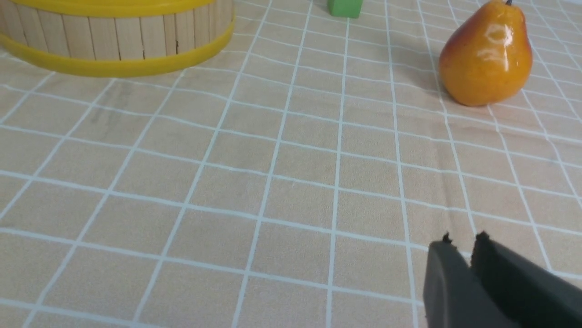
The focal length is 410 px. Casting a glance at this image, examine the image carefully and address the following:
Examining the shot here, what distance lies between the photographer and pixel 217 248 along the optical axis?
244 mm

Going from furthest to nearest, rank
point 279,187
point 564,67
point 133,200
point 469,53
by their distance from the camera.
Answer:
point 564,67 > point 469,53 > point 279,187 > point 133,200

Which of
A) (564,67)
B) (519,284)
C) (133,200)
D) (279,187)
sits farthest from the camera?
(564,67)

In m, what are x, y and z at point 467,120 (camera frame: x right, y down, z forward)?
(0.154, -0.046, 0.379)

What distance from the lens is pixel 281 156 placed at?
0.31 meters

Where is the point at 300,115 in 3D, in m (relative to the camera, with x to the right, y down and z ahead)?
(0.001, -0.047, 0.350)

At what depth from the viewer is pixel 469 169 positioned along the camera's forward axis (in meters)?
0.33

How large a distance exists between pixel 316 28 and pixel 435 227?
0.28 m

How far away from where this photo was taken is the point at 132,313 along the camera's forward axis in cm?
21.0

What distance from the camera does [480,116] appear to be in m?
0.39

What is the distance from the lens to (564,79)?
0.47 meters

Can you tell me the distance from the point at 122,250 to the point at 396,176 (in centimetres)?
19.4

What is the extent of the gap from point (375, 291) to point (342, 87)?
0.695 ft

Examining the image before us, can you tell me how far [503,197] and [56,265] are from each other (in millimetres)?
298

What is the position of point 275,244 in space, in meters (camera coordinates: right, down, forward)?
(-0.015, 0.045, 0.252)

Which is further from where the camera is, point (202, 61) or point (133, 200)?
point (202, 61)

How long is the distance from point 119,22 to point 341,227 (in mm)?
232

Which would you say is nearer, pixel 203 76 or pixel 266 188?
pixel 266 188

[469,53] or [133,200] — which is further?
[469,53]

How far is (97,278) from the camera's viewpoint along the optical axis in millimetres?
221

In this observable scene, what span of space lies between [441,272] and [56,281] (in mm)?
204

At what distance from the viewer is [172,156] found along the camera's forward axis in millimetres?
293

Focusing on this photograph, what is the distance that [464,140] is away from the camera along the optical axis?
0.36m
